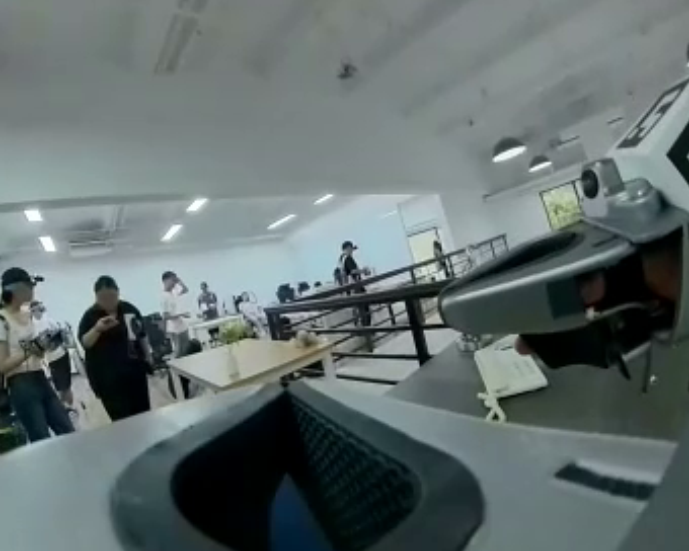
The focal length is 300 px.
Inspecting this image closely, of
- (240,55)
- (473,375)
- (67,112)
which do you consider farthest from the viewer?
(240,55)

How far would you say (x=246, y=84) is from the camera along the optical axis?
2.891 m

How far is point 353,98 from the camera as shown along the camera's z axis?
4053 millimetres

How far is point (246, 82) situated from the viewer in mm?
2885

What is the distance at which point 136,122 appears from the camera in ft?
6.697

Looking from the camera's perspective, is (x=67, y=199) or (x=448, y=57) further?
(x=448, y=57)

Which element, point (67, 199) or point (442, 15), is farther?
point (442, 15)

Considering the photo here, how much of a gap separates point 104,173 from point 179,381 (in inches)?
74.65

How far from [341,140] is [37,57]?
356.5 centimetres

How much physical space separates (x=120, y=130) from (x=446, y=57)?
406.4cm

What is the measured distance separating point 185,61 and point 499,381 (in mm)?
3512

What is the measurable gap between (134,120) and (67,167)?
738mm

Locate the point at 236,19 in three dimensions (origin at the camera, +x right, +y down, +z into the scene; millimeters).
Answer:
(-897, -2367, 2098)

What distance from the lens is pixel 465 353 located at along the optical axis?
1304mm

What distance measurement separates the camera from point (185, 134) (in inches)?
93.71

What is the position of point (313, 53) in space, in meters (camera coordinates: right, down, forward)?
(-0.257, -2.513, 2.927)

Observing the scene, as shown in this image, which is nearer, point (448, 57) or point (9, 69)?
point (9, 69)

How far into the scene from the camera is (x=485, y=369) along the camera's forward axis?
0.937 meters

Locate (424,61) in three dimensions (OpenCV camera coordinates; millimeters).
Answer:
(1191, -2777, 3525)

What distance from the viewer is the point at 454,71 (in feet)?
12.631

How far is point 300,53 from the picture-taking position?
9.401 feet

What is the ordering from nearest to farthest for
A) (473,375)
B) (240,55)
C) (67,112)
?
(473,375) → (67,112) → (240,55)

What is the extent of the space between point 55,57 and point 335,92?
132.87 inches
